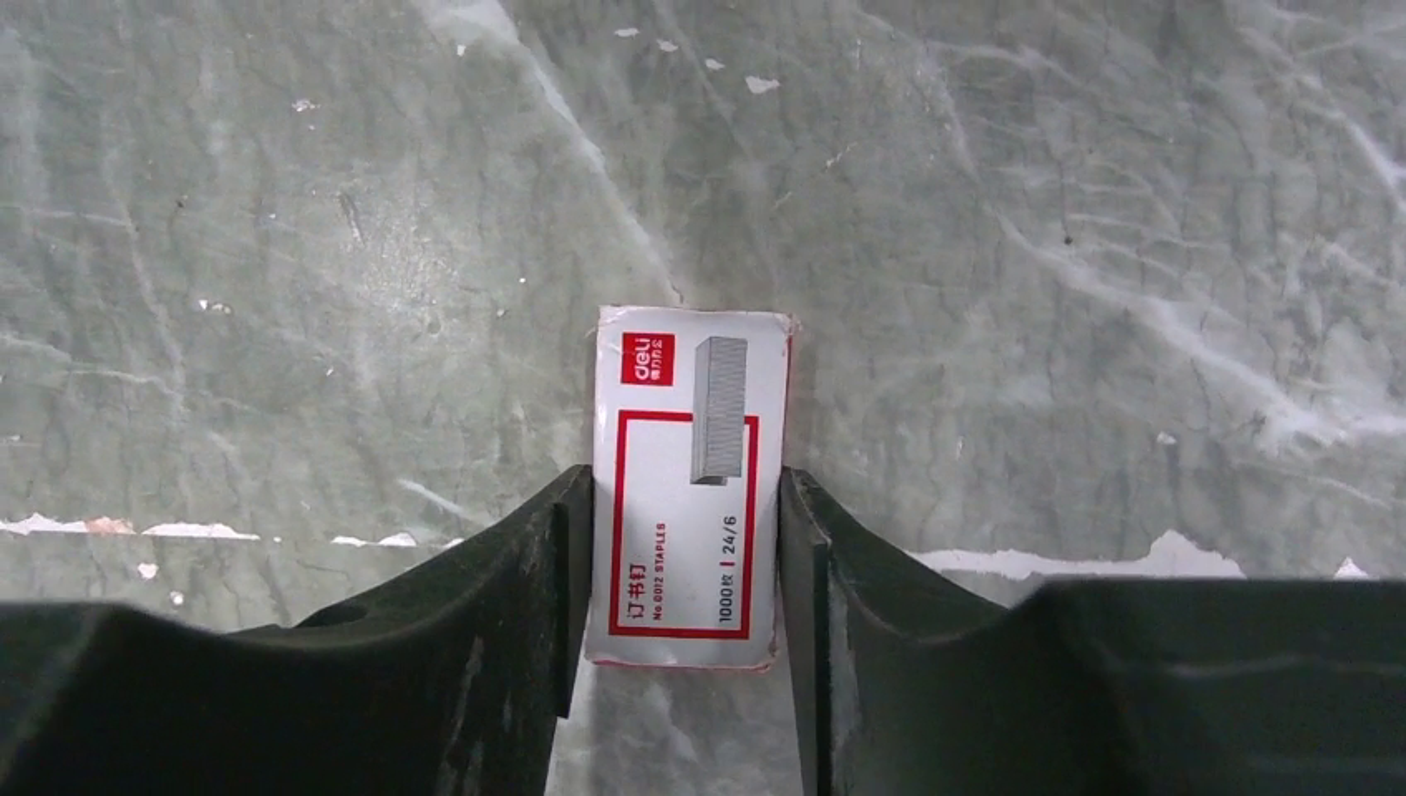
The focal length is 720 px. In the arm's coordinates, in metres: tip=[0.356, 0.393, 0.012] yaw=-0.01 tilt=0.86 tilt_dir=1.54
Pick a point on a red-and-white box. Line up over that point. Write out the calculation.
Red-and-white box: pixel (690, 365)
Going straight down, the gripper lands at: (688, 484)
Gap right in the picture ~ 0.001 m
Gap up in the picture ~ 0.024 m
Picture right, in the arm's axes = (cos(yaw), sin(yaw)) = (cos(-0.01), sin(-0.01)) = (1.000, -0.010)
Picture up, in the arm's axes = (-sin(yaw), cos(yaw)) = (0.010, 1.000)
Move = gap right * picture right + gap up * picture up = 0.001 * (1.000, -0.010) + 0.024 * (0.010, 1.000) = (0.001, 0.024) m
Goal = tip + move = (0.356, 0.393) + (0.001, 0.024) = (0.357, 0.417) m
Length of the move = sqrt(0.001**2 + 0.024**2) = 0.024 m
Already lined up (within 0.02 m)? 0.024 >= 0.02, so no
